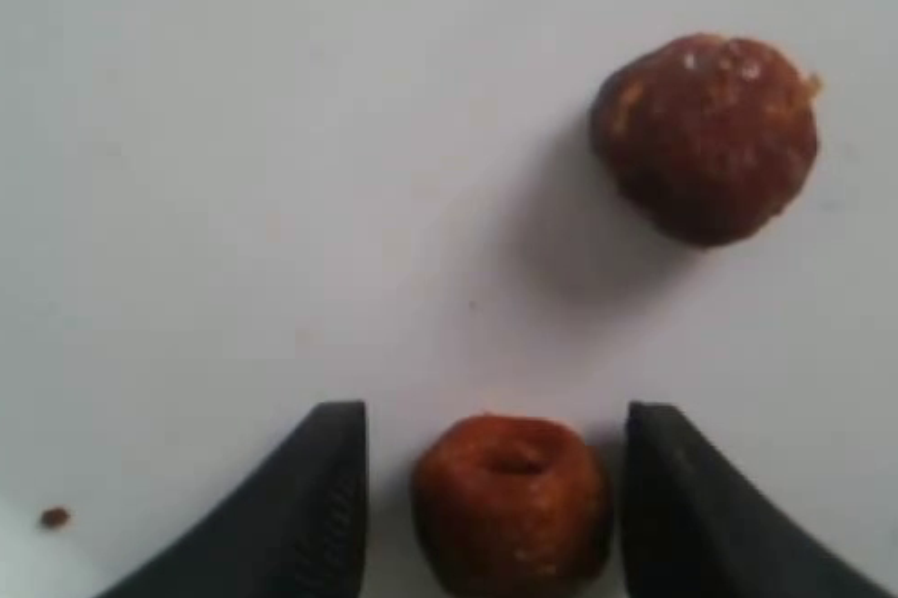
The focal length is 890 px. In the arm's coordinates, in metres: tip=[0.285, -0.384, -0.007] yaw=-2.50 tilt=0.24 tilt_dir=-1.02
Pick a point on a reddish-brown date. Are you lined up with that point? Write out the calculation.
Reddish-brown date: at (515, 513)
Spot straight below the gripper: (506, 468)
Offset right in the image: about 0.001 m
Offset up in the image: about -0.001 m
Image right, in the arm's axes = (cos(yaw), sin(yaw)) = (cos(-2.50), sin(-2.50)) = (-0.801, -0.598)
Image up, in the arm's axes = (-sin(yaw), cos(yaw)) = (0.598, -0.801)
Move = offset right * image right + offset up * image up = 0.001 * (-0.801, -0.598) + (-0.001) * (0.598, -0.801) = (-0.001, 0.000) m
Target = tip + move = (0.285, -0.384) + (-0.001, 0.000) = (0.284, -0.384) m
Distance to move = sqrt((-0.001)^2 + 0.000^2) = 0.001 m
Lined up (within 0.02 m)? 0.001 < 0.02, so yes
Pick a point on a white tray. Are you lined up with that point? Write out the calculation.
White tray: at (192, 109)
Spot straight below the gripper: (506, 468)
Offset right in the image: about -0.044 m
Offset up in the image: about 0.048 m
Image right, in the arm's axes = (cos(yaw), sin(yaw)) = (cos(-2.50), sin(-2.50)) = (-0.801, -0.598)
Image up, in the arm's axes = (-sin(yaw), cos(yaw)) = (0.598, -0.801)
Move = offset right * image right + offset up * image up = -0.044 * (-0.801, -0.598) + 0.048 * (0.598, -0.801) = (0.064, -0.012) m
Target = tip + move = (0.285, -0.384) + (0.064, -0.012) = (0.349, -0.396) m
Distance to move = sqrt(0.064^2 + (-0.012)^2) = 0.065 m
Lined up (within 0.02 m)? 0.065 >= 0.02, so no
